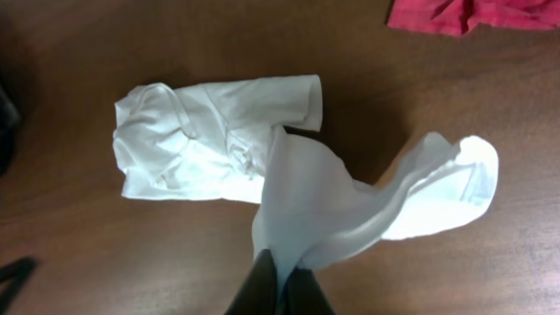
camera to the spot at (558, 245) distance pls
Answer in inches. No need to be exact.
It's about 13 in away.
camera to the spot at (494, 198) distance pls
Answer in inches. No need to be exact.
It's about 13 in away.
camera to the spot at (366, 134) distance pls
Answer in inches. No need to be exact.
It's about 15 in away.
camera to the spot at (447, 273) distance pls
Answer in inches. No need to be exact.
It's about 14 in away.
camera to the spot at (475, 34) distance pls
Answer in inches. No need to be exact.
It's about 13 in away.
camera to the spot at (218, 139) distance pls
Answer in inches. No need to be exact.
It's about 16 in away.
